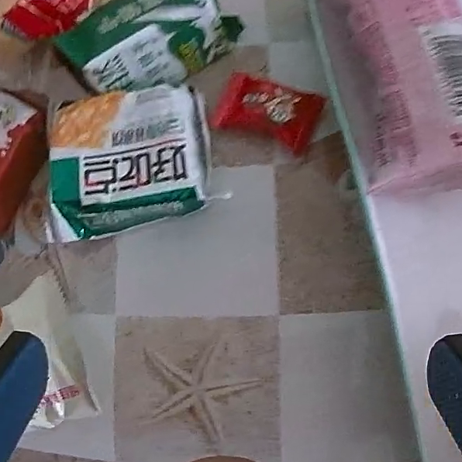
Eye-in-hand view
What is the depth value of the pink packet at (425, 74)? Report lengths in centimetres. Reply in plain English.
Measured from the camera, the pink packet at (425, 74) is 15.6 centimeters away.
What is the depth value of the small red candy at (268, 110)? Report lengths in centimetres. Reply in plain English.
Measured from the camera, the small red candy at (268, 110) is 18.8 centimeters away.
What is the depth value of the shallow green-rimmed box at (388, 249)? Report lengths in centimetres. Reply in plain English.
Measured from the camera, the shallow green-rimmed box at (388, 249) is 17.8 centimeters away.
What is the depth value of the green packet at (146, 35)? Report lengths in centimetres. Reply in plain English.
Measured from the camera, the green packet at (146, 35) is 17.8 centimeters away.
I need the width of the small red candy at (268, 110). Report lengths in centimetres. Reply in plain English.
Side to side, the width of the small red candy at (268, 110) is about 2.4 centimeters.
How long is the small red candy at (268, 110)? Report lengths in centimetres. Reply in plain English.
At its longest, the small red candy at (268, 110) measures roughly 4.4 centimeters.
